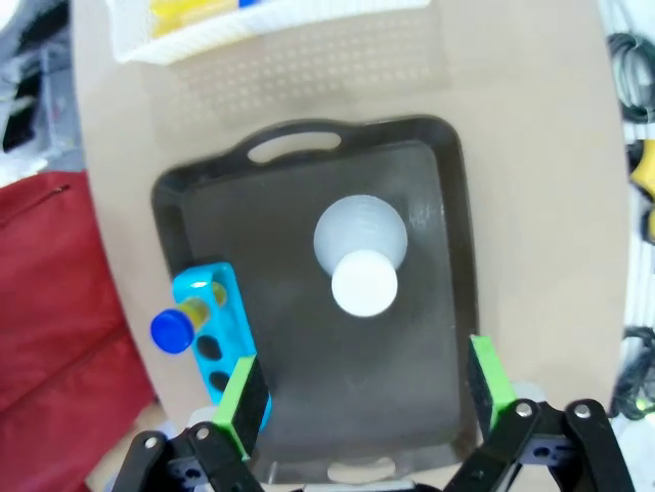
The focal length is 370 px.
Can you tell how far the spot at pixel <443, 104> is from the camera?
31.4 cm or so.
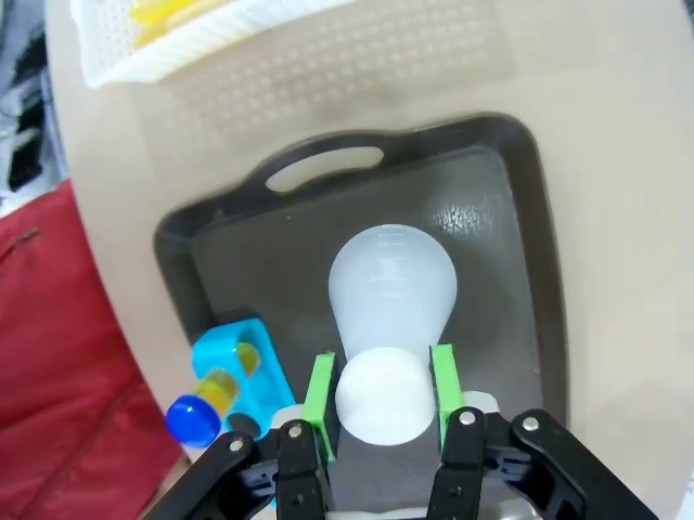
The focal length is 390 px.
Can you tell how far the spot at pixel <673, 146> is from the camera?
23.7 cm or so.
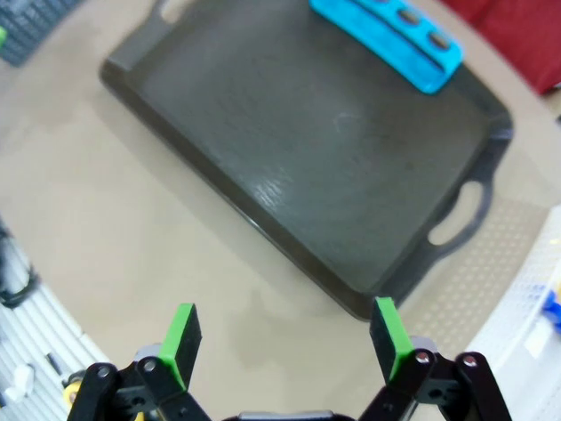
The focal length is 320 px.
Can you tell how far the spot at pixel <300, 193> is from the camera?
30.0 cm or so.
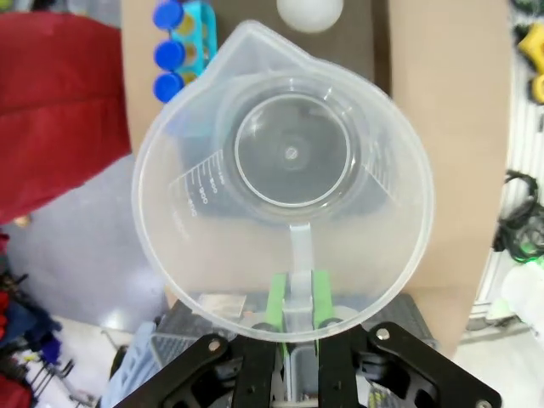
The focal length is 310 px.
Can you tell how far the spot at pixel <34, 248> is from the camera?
178.1 cm or so.
